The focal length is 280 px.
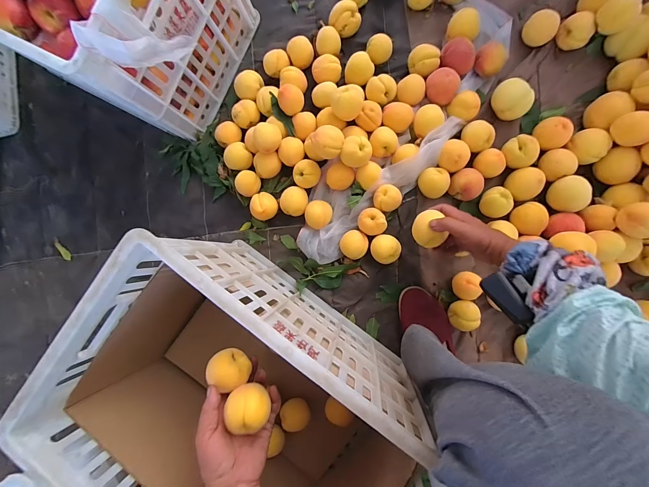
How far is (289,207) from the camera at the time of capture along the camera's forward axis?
59.0cm

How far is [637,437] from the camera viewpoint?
147 millimetres

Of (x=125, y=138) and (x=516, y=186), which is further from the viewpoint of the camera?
(x=125, y=138)

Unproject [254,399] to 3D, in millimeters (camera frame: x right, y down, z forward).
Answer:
(-90, 201, 362)

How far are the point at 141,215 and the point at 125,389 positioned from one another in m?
0.377

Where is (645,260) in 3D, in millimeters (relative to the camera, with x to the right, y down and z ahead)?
(588, 31, 513)

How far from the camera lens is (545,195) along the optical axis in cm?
55.7

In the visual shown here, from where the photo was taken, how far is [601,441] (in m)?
0.148

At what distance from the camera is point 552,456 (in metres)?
0.151

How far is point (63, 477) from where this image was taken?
36.7 centimetres

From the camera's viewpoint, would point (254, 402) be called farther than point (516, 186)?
No

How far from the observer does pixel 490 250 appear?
422 mm

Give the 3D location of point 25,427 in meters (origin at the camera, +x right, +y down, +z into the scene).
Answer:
(-0.396, 0.244, 0.371)

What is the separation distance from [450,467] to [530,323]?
0.232 m

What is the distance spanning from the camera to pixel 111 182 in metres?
0.684

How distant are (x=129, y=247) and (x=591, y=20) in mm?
863

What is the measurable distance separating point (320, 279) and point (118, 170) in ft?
1.848

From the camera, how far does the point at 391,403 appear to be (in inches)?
15.34

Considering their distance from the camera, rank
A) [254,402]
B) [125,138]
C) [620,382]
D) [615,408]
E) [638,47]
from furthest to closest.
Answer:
[125,138]
[638,47]
[254,402]
[620,382]
[615,408]

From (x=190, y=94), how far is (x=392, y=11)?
1.544ft

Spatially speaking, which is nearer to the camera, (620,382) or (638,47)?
(620,382)

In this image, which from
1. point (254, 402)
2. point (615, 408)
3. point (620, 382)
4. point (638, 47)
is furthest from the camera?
point (638, 47)

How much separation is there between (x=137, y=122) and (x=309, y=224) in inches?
19.58
